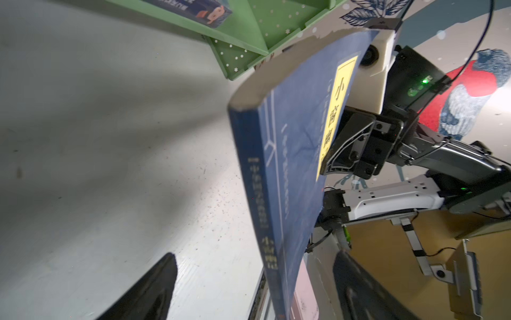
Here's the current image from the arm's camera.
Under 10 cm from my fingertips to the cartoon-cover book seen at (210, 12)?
No
